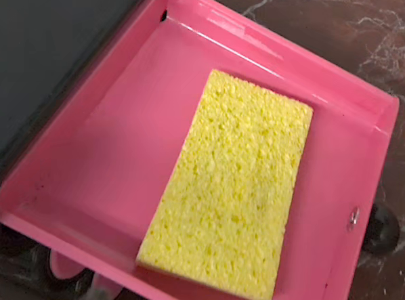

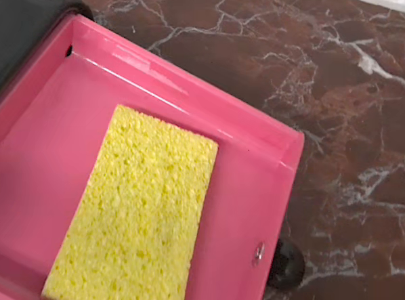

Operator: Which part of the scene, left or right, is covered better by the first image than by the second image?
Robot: left
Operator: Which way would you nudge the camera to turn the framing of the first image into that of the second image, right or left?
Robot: right
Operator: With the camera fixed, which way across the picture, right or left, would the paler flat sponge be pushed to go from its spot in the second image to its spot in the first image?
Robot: right
